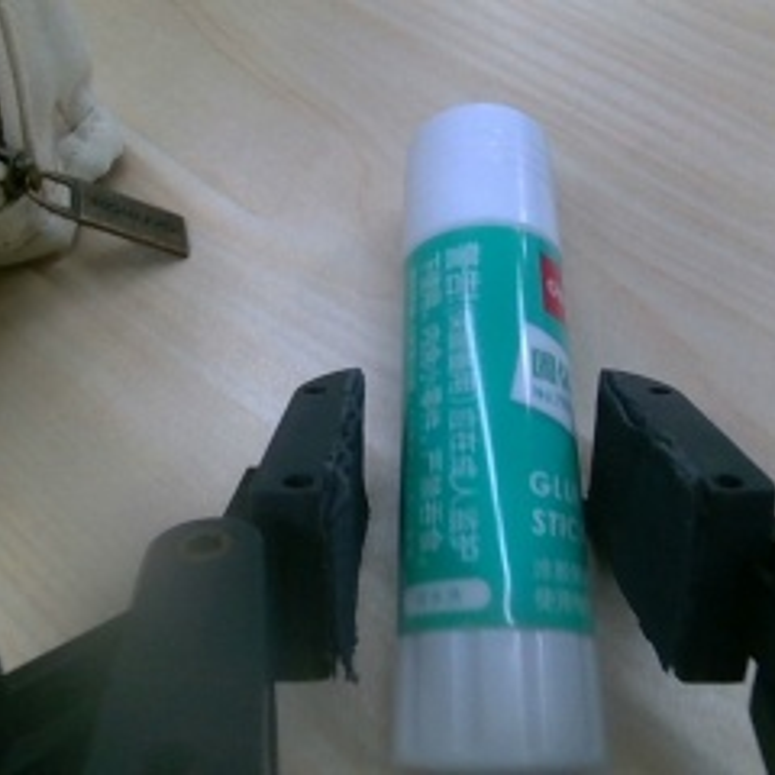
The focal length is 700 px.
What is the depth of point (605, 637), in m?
0.097
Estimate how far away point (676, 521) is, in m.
0.073
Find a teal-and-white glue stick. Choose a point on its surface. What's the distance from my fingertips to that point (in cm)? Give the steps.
Where the fingertips would meet: at (474, 427), depth ≈ 11.2 cm
Teal-and-white glue stick: at (498, 692), depth ≈ 7.5 cm
Forward = object depth - fingertip depth = 7.5 - 11.2 = -3.7 cm
Right of the fingertips ≈ 0.0 cm
Down from the fingertips ≈ 2.6 cm
Total distance = √(forward² + right² + down²) = √((-3.7)² + 0.0² + 2.6²) = 4.5 cm
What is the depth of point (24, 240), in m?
0.128
